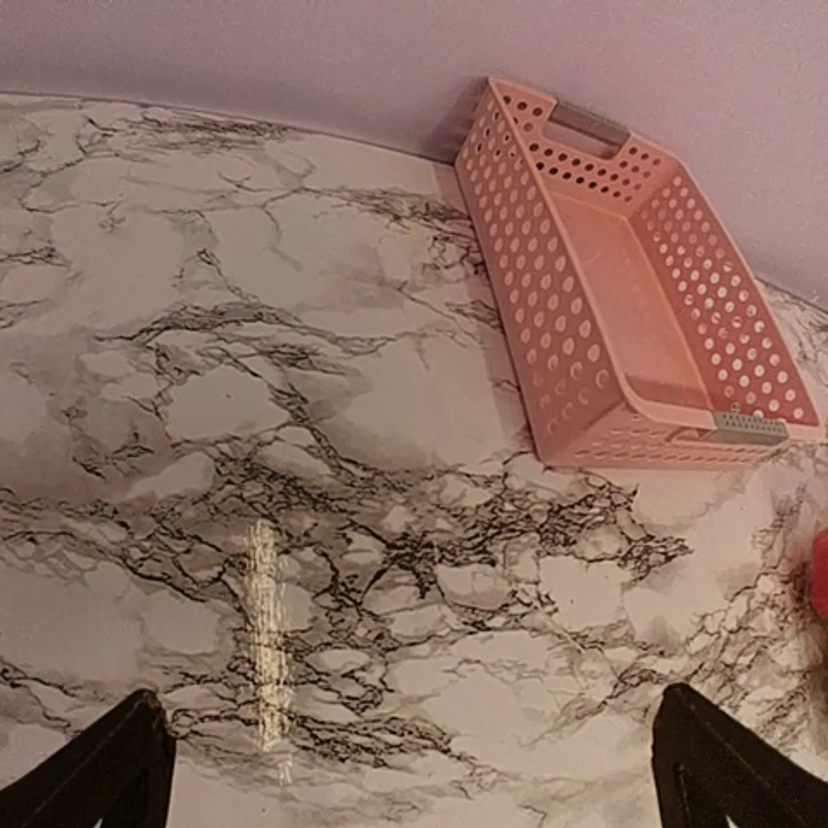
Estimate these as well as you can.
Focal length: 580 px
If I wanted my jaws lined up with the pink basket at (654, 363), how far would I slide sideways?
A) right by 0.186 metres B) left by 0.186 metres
A
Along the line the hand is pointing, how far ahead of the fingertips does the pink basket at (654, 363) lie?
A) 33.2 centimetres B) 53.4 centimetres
A
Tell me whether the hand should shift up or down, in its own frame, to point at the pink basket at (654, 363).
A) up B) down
B
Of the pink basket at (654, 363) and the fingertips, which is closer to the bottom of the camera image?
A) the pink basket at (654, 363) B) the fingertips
B
